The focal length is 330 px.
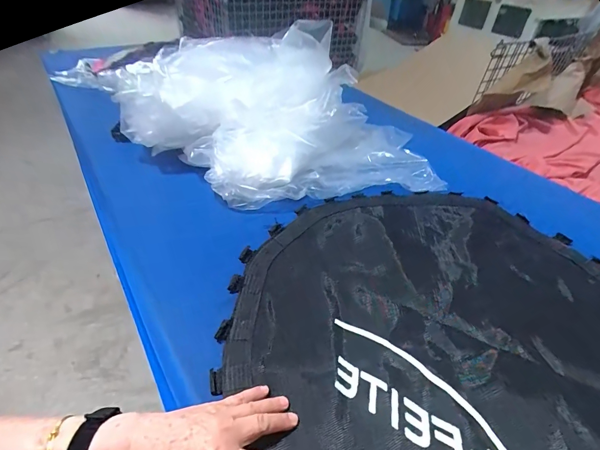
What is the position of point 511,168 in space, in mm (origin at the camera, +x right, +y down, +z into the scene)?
(549, -147, 863)

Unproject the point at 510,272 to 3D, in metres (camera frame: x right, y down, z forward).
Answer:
(0.383, 0.087, 0.603)

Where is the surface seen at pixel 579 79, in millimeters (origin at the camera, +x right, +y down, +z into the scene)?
(1460, -761, 1730)

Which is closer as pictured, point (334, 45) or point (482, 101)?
point (482, 101)

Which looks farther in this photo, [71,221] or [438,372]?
[71,221]

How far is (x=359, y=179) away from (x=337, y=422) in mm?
539

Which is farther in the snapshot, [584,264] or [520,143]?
[520,143]

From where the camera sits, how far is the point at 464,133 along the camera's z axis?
5.042ft

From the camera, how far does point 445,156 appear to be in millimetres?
989

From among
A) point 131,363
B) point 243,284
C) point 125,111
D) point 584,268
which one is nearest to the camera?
point 243,284

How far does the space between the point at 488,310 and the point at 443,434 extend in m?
0.227

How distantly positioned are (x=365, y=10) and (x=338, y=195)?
7.014ft

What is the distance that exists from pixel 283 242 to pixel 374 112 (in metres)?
0.487

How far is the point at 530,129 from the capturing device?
1570 mm

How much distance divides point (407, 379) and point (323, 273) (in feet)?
0.700

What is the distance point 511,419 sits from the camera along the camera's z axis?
42.7cm

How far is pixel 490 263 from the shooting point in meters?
0.630

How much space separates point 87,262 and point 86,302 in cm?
22.3

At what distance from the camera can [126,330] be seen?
128.1cm

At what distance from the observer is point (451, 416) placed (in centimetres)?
41.8

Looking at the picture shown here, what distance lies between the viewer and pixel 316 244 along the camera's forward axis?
2.099 feet

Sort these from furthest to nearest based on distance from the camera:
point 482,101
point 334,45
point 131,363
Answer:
point 334,45, point 482,101, point 131,363

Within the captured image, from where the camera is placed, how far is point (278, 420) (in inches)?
15.28
